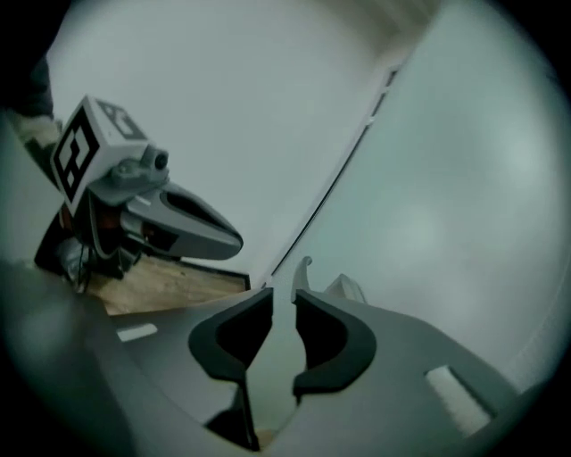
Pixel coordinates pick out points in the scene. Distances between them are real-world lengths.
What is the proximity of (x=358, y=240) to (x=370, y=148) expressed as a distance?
21.15 inches

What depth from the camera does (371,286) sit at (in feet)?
1.43

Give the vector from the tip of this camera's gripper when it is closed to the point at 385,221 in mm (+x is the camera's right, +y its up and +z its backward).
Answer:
(410, 71, -368)

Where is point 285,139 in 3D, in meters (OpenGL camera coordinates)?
(-0.009, 0.511, -0.713)

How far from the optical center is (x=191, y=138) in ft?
1.90

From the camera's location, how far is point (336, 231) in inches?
26.51

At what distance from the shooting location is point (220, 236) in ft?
0.34

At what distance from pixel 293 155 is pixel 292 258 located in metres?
0.66

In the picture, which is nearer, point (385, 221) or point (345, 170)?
point (385, 221)

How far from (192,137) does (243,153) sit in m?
0.31

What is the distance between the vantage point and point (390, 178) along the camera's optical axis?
1.643 ft

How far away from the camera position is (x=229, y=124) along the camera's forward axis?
1.982 feet

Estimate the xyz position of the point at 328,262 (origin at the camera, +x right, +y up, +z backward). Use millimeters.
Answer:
(214, -185, -651)

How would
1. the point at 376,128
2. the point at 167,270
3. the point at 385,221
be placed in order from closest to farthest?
the point at 385,221
the point at 376,128
the point at 167,270

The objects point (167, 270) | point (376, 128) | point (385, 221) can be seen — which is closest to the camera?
point (385, 221)

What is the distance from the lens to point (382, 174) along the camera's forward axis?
541 mm

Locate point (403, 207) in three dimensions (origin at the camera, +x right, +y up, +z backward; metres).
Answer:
(0.456, 0.073, -0.424)

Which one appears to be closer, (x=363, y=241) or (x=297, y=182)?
(x=363, y=241)

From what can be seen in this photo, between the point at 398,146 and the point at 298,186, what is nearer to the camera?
the point at 398,146

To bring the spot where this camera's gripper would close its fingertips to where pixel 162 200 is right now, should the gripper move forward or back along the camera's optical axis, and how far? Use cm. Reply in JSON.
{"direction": "back", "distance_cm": 2.7}

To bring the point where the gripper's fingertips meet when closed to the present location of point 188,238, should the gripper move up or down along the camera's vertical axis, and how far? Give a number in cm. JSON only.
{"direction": "up", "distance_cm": 4.4}

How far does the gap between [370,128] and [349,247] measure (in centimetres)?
73.6

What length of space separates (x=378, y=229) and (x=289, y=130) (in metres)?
0.71

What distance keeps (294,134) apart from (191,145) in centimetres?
60.2

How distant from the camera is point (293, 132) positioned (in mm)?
702

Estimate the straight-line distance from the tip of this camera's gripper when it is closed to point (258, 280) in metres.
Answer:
1.11

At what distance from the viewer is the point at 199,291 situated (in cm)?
88.5
